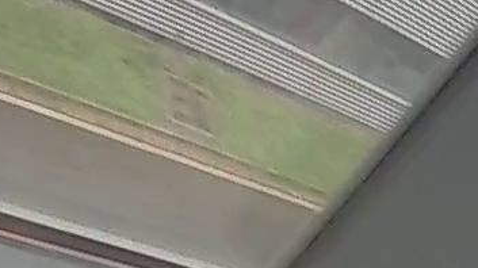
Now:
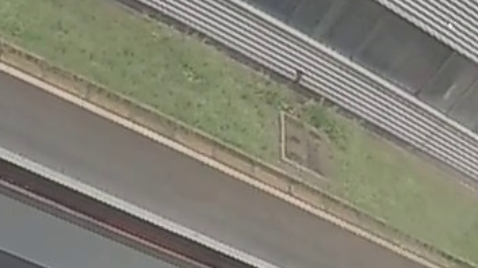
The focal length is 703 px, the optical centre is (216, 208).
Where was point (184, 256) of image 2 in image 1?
out of view
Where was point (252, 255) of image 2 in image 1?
[44, 214]
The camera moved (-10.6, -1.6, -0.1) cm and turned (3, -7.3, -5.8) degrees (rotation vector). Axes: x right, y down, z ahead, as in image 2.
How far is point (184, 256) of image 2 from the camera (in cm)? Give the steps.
In image 1: out of view, so can't triangulate
Estimated depth: about 60.3 cm
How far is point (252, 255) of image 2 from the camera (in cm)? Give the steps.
In image 1: (44, 214)
Lens distortion: small
Corrected for the turn = (44, 214) rotated by (-3, 7.3, 5.8) degrees = (135, 238)
Disparity in x = 135 - 252 = -117 px
Pixels from centre = 135 - 216 = -81 px
Depth = (focal length * move right - pixels from centre * move ahead) / disparity = (703 * (-10.6) - (-81) * (-0.1)) / (-117) = (-7451.8 - 8.1) / (-117) = -7459.9 / (-117) = 63.8 cm
